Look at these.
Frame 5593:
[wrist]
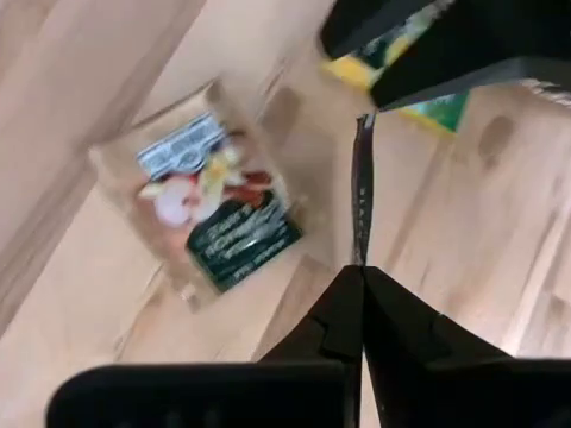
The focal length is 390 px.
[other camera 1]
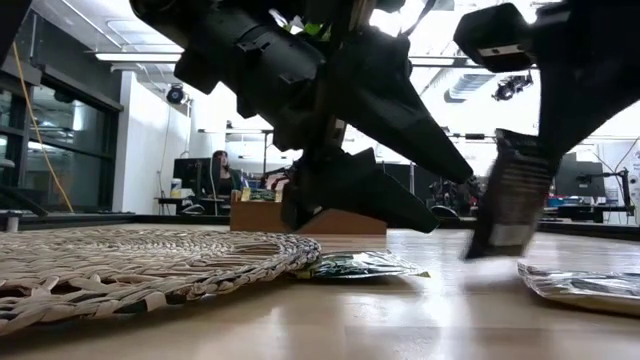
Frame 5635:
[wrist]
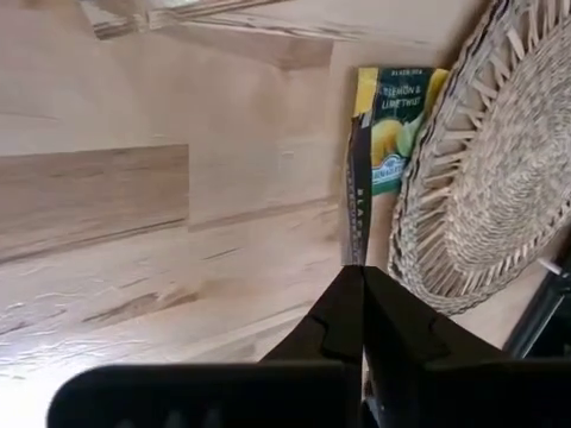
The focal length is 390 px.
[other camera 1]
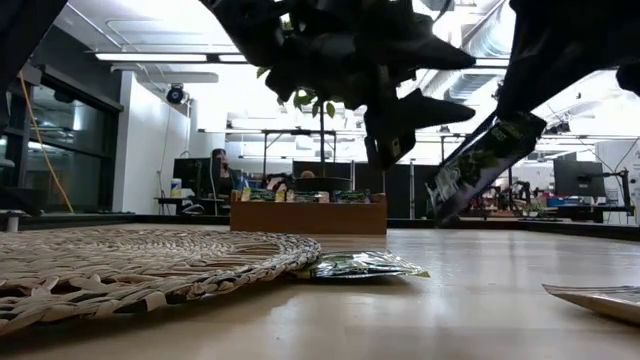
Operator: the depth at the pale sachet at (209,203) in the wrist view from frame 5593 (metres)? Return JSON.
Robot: {"result_m": 0.166}
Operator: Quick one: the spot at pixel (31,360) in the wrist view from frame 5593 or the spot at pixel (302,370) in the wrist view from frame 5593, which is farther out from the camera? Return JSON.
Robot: {"result": "spot at pixel (31,360) in the wrist view from frame 5593"}
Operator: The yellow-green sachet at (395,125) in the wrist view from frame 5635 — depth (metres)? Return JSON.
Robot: {"result_m": 0.211}
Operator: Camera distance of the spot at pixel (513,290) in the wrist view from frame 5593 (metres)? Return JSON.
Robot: {"result_m": 0.198}
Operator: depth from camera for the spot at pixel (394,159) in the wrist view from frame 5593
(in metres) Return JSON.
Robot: {"result_m": 0.185}
